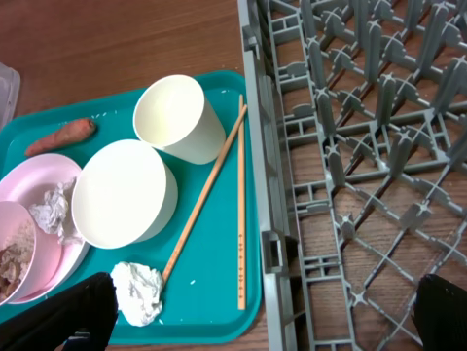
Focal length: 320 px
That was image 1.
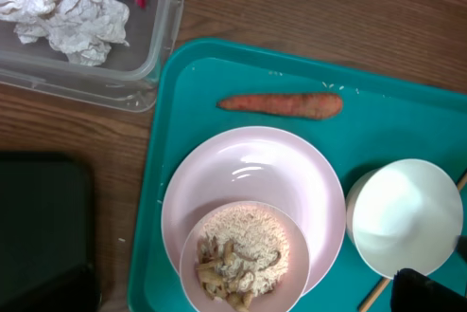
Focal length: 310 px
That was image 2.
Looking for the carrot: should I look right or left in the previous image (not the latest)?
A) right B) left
B) left
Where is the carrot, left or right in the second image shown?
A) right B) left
A) right
